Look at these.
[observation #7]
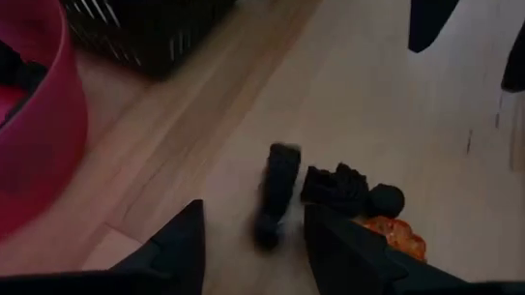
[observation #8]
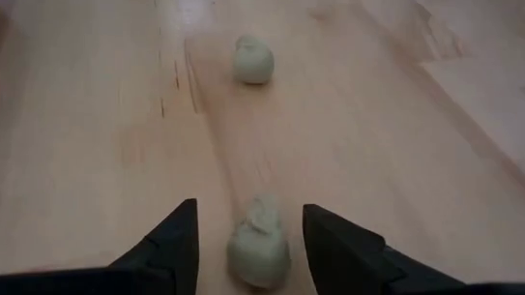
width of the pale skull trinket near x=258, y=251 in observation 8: 2 cm.
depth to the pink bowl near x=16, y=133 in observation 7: 9 cm.
